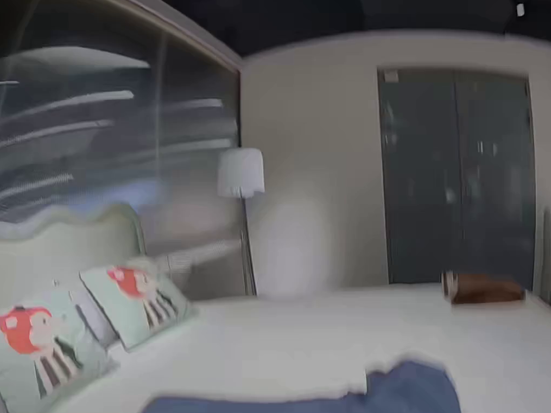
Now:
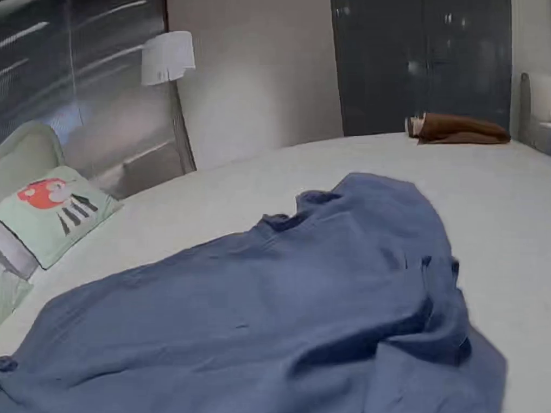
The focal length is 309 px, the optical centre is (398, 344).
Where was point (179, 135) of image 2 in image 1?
[243, 240]
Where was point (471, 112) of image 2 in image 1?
[501, 248]
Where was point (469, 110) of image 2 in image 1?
[500, 247]
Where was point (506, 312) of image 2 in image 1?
out of view
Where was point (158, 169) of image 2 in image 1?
[222, 269]
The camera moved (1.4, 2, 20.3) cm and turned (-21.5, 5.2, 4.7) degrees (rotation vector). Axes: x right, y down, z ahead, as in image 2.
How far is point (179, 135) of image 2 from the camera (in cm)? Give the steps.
In image 1: (243, 240)
Lens distortion: too large to triangulate
Depth by eye ~ 171.1 cm
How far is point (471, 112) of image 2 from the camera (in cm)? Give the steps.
In image 1: (501, 248)
Lens distortion: too large to triangulate
Depth by eye ~ 212.6 cm
